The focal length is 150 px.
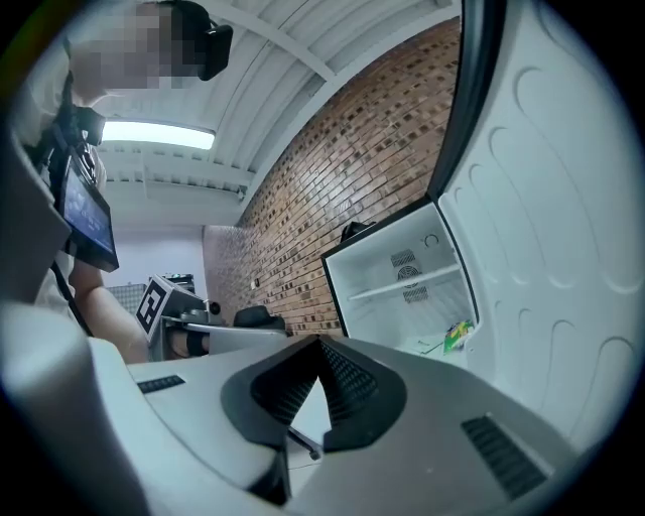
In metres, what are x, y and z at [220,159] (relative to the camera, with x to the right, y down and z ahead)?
(-1.240, -1.212, 1.480)

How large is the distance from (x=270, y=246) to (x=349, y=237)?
1038 millimetres

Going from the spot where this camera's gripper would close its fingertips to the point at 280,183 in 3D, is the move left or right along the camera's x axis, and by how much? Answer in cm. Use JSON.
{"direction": "left", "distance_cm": 36.0}

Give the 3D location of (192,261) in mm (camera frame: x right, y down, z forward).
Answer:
(-4731, 140, 4660)

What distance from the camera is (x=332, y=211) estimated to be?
911mm

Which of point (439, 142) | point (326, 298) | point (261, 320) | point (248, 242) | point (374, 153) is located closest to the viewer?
point (439, 142)

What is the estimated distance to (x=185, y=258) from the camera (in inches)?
177.12

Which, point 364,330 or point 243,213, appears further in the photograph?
point 243,213

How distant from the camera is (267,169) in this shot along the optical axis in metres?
1.465

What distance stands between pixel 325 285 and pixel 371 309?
0.454 m

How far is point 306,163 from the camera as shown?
104.6cm

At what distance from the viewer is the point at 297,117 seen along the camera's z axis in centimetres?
108.5

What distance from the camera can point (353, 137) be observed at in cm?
76.7

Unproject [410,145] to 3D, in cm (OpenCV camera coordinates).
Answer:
(43.0, -53.6, 56.5)

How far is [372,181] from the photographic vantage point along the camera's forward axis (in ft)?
2.370

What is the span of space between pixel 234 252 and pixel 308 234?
1796 mm

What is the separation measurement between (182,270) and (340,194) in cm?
628.4

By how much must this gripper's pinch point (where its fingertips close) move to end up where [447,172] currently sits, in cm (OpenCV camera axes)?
(19.0, -17.5, 5.6)

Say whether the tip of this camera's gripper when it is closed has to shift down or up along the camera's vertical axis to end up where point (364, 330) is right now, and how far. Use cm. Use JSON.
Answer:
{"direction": "down", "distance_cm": 20.6}

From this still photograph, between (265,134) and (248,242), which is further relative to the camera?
(248,242)

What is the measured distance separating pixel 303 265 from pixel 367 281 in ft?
1.976

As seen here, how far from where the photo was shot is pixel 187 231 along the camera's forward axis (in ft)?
15.098

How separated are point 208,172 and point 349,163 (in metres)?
1.735

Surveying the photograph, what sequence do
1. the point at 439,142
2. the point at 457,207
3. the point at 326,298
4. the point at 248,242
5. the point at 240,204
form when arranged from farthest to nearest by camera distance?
the point at 240,204
the point at 248,242
the point at 326,298
the point at 439,142
the point at 457,207

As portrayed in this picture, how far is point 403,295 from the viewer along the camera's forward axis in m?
0.520

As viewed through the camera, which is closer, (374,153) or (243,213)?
(374,153)

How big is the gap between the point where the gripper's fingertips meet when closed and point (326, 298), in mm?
905
